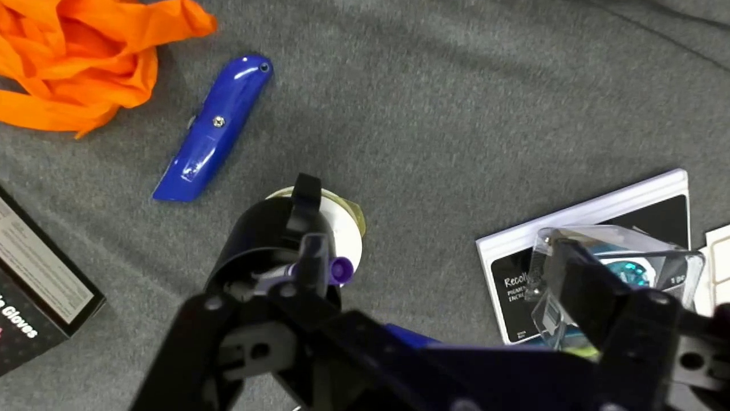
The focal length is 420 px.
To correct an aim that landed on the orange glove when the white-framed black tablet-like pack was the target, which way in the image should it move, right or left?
Right.
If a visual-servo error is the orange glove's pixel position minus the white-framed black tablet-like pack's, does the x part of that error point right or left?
Left.
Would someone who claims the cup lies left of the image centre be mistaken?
No.
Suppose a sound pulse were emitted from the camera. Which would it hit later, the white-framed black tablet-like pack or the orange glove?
The white-framed black tablet-like pack.
